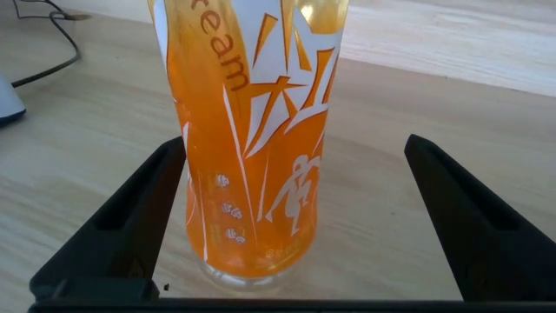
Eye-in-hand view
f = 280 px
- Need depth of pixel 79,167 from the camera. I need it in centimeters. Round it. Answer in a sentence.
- The camera is separated from pixel 79,167 by 22 cm.
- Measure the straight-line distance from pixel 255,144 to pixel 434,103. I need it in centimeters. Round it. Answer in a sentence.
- The Euclidean distance from pixel 255,144 to pixel 434,103 measures 32 cm.
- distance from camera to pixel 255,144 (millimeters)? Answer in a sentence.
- From where the picture was taken, pixel 255,144 is about 86 mm away.
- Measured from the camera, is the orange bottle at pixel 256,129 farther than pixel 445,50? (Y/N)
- N
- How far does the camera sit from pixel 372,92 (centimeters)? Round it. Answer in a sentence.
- The camera sees pixel 372,92 at a depth of 35 cm.
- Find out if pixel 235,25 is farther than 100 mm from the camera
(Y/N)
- N
